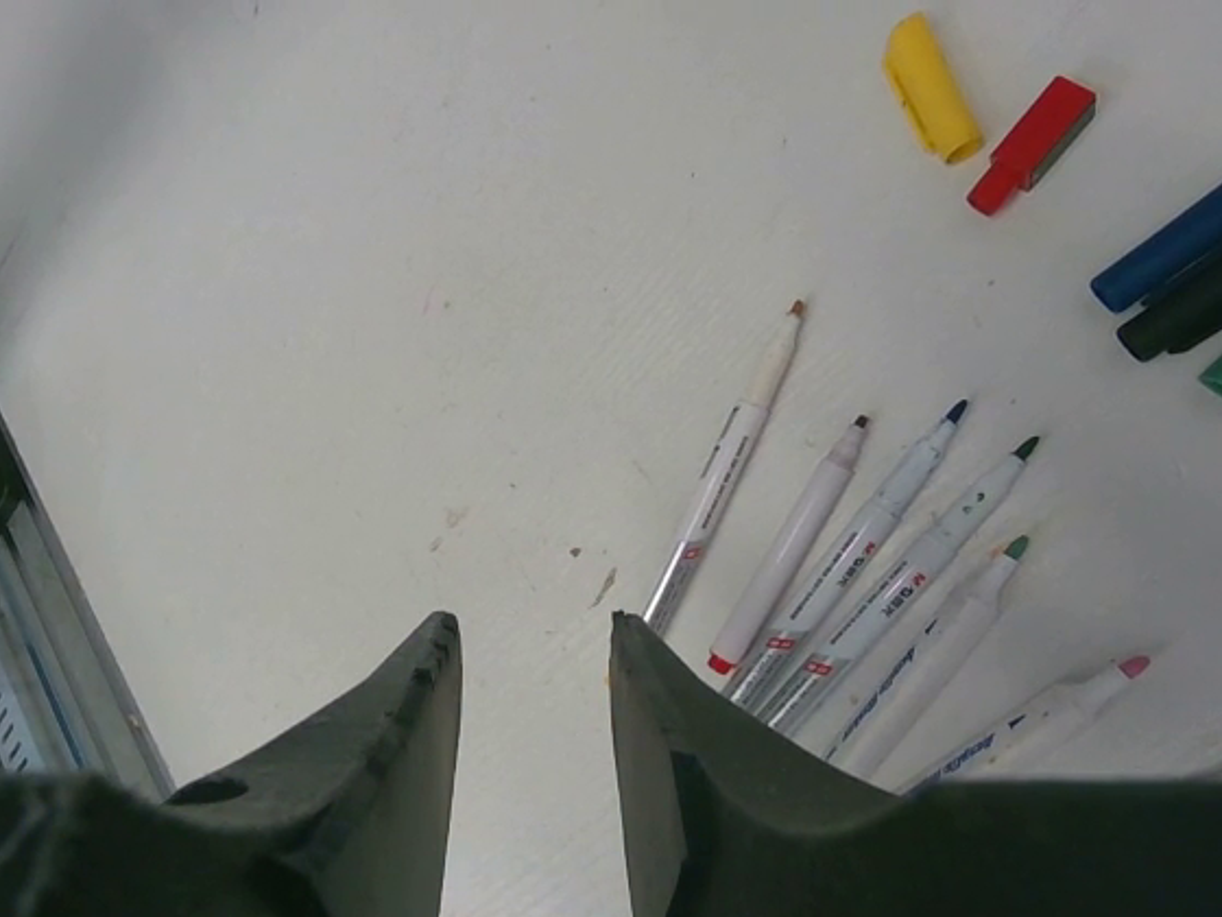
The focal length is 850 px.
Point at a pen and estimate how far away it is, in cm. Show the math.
Position in the image: (825, 490)
Edges: (717, 671), (866, 417)
Span in pixels = √((866 - 717)² + (671 - 417)²) = 294 px
Physical span ≈ 8.7 cm
Depth = focal length × physical span / span in pixels = 850 × 8.7 / 294 = 25.2 cm
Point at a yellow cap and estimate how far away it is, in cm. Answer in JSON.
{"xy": [921, 77], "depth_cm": 23.2}
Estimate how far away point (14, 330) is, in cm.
49.0
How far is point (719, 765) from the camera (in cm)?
8.1
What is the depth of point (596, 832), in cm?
28.4
